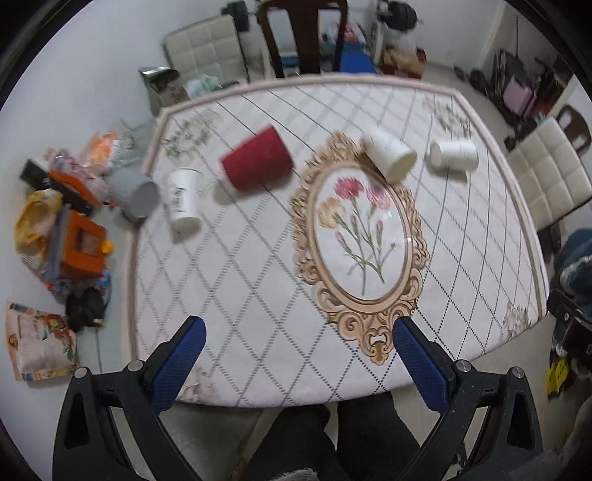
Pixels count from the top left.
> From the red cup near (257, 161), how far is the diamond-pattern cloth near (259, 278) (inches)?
7.6
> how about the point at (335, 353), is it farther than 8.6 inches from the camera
yes
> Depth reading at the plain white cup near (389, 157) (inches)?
13.3
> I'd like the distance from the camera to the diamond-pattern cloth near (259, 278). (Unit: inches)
14.0
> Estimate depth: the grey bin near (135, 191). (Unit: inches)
13.6
